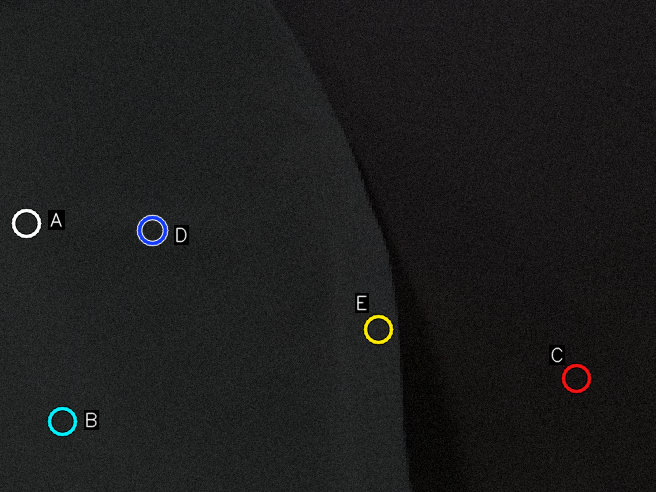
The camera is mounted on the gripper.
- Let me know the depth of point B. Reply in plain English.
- About 26.8 cm.
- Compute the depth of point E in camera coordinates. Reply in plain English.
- Roughly 20.8 cm.
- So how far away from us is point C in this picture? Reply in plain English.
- Looks like 20.3 cm.
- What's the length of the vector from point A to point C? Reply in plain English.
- Just about 21.2 cm.
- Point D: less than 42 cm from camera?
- yes
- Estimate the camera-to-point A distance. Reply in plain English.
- The camera is 29.0 cm from point A.
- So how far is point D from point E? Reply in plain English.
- ~10.1 cm
